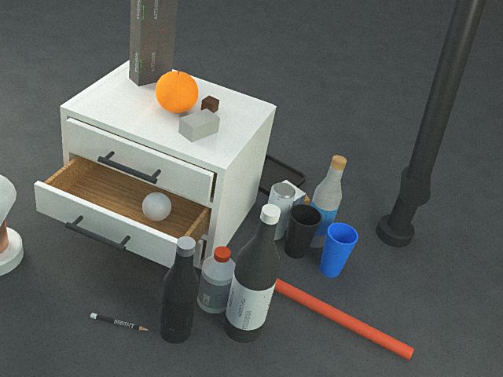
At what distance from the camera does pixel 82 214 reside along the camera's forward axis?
3.358ft

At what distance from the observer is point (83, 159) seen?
114.7cm

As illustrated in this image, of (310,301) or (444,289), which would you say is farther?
(444,289)

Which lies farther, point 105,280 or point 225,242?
point 225,242

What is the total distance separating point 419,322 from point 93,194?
2.368 feet

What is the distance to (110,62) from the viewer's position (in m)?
1.781

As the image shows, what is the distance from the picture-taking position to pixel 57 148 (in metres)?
1.393

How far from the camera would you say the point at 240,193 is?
1164 millimetres

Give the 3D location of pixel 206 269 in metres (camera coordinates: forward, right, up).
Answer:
(1.025, -0.084, -0.149)

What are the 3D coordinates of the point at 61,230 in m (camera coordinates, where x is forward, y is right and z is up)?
(1.180, -0.405, -0.090)

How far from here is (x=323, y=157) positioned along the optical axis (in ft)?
5.107

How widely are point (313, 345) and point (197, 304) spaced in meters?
0.237

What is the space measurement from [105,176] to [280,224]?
39.4cm

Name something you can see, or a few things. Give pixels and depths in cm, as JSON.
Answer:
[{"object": "bottle", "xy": [328, 199], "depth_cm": 117.8}]

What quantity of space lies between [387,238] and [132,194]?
23.53 inches

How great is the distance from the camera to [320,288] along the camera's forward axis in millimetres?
1171

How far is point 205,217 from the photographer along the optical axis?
1.065 m

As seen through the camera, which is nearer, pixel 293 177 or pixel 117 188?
pixel 117 188
